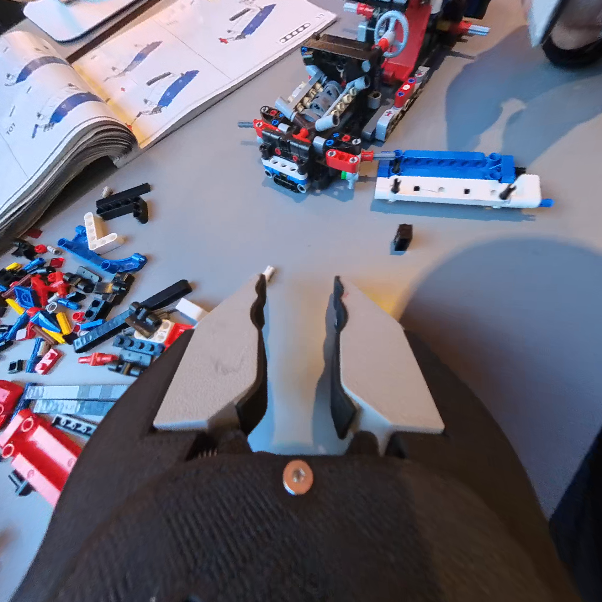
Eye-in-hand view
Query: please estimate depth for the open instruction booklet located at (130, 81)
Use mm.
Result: 267 mm
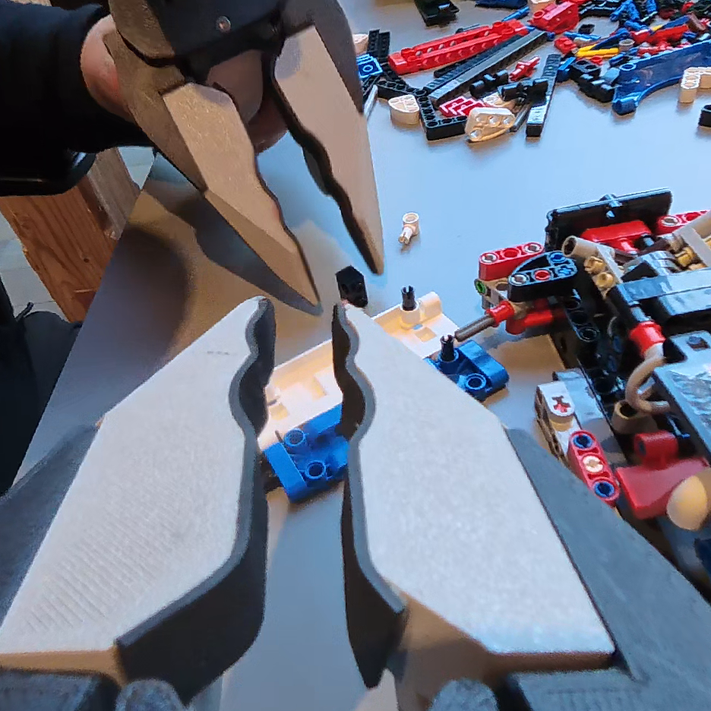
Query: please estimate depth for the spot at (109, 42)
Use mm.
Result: 237 mm
